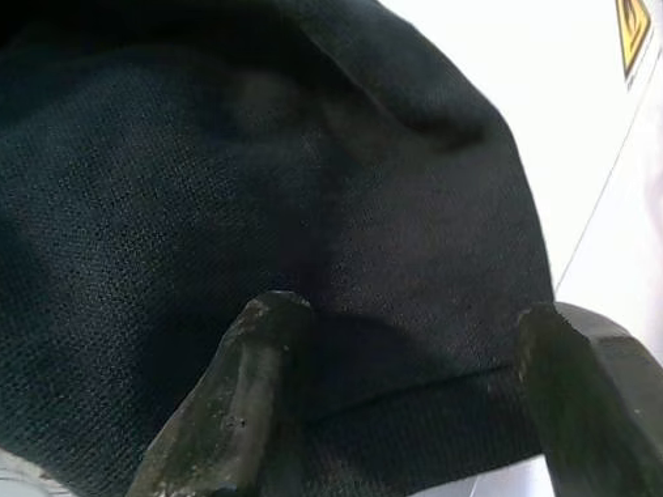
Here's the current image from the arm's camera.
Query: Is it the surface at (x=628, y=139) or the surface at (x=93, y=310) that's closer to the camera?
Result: surface at (x=93, y=310)
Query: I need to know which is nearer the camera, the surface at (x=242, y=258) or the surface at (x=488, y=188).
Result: surface at (x=242, y=258)
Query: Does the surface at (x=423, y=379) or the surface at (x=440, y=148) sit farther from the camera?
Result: surface at (x=440, y=148)
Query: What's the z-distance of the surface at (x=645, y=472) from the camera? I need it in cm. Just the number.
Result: 5.6
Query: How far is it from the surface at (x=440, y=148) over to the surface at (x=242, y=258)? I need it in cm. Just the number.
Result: 6.3
